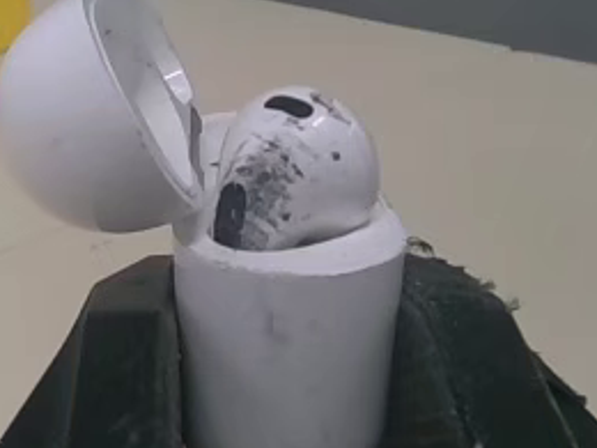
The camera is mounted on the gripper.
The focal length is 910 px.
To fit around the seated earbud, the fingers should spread 14 mm.
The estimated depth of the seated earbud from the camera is 73 mm.
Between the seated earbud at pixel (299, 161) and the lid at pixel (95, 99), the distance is 17 mm.
